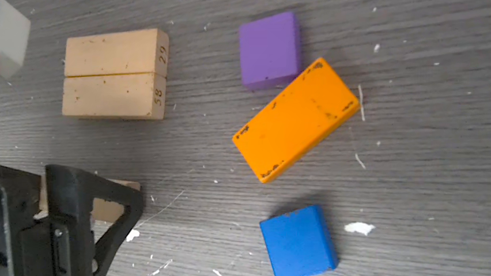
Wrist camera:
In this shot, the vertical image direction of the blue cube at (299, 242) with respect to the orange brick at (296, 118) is down.
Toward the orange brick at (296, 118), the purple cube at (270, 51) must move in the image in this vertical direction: down.
